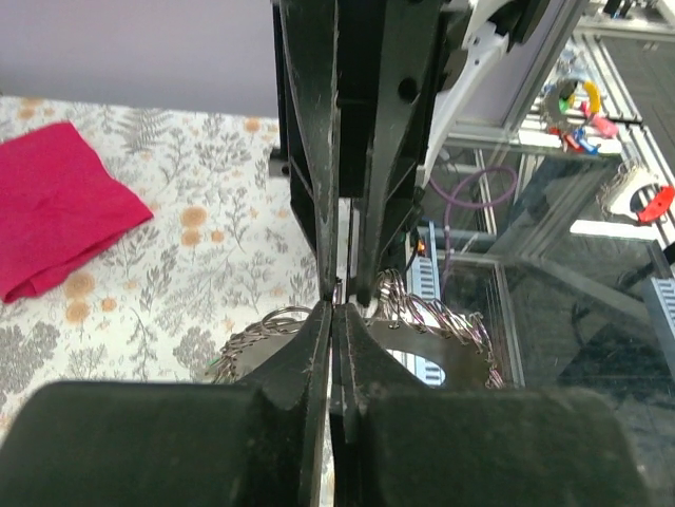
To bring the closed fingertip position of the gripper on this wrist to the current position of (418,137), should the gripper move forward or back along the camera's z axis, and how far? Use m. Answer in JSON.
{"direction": "forward", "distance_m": 0.039}

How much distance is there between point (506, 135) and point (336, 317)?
780 millimetres

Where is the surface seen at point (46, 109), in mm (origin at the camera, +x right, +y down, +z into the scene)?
(-537, -274, 742)

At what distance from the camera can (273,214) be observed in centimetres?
64.4

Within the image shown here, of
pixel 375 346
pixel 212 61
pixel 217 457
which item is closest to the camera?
pixel 217 457

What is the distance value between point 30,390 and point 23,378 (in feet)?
0.061

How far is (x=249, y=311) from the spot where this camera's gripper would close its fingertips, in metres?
0.426

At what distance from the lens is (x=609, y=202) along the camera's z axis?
27.91 inches

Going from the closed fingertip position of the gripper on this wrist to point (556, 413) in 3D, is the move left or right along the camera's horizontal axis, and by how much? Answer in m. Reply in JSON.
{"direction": "right", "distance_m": 0.021}

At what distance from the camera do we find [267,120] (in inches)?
30.04

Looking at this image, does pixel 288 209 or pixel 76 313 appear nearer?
pixel 76 313

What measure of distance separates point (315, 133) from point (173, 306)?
1.530 ft

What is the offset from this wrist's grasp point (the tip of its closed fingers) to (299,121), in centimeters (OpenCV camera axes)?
(-1.2, -7.0, 0.5)

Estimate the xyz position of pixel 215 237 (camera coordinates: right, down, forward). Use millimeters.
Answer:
(-187, -33, 615)

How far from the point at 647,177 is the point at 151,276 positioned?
0.860 meters

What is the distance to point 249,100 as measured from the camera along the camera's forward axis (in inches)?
31.13

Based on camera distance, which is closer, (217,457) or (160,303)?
(217,457)

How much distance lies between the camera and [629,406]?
1.701ft

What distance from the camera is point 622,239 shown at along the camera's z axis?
669mm

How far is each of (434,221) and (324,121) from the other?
21.00 inches

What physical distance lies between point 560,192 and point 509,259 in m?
0.192

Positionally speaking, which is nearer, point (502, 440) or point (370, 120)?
point (502, 440)

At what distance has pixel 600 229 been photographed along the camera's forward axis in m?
0.677

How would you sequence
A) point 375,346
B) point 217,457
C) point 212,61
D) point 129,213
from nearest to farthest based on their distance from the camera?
point 217,457 → point 375,346 → point 129,213 → point 212,61

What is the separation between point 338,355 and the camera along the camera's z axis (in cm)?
9.5

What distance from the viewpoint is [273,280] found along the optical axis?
1.912ft

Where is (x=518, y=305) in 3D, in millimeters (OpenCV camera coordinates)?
(256, 67, 588)
